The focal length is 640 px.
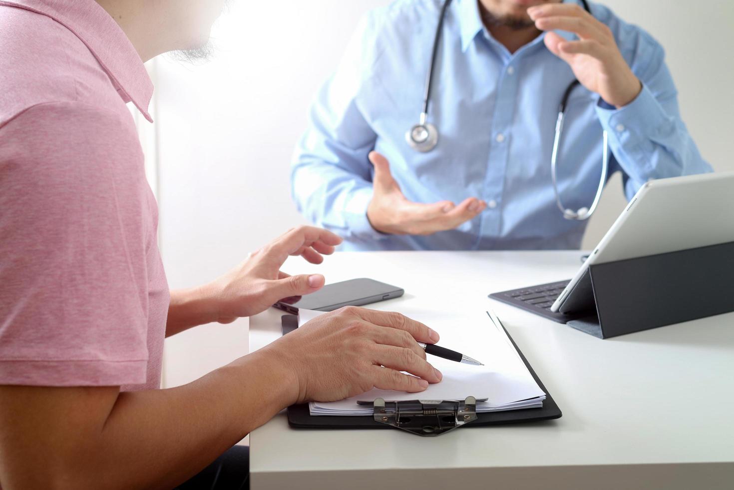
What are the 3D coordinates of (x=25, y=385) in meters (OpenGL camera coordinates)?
(-0.27, -0.11, -0.51)

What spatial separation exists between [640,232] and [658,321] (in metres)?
0.15

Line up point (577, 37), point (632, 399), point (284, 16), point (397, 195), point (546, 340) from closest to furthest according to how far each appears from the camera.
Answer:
point (632, 399), point (546, 340), point (397, 195), point (577, 37), point (284, 16)

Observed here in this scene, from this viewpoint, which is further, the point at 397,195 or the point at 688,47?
the point at 688,47

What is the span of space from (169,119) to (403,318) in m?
1.67

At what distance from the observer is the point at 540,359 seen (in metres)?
0.80

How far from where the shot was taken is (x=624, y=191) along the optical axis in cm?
178

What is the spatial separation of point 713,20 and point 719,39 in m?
0.07

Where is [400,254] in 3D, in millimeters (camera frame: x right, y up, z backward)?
(70, -19, -1348)

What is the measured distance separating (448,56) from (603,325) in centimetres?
104

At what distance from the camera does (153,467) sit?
0.58 meters

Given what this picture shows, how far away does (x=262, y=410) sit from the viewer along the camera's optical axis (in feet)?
2.02

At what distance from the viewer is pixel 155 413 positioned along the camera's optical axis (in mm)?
580

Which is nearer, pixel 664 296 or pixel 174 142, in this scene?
pixel 664 296

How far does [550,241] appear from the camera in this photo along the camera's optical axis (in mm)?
1727

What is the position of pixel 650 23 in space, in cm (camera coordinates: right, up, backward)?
(93, 73, -212)

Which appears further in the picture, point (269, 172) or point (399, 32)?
point (269, 172)

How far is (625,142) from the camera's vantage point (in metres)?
1.55

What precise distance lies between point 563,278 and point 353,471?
77 cm

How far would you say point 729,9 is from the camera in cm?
210

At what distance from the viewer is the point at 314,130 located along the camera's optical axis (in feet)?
6.03

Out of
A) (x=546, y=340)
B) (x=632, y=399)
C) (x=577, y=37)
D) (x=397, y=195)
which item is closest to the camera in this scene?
(x=632, y=399)

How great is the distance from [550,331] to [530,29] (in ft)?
3.56
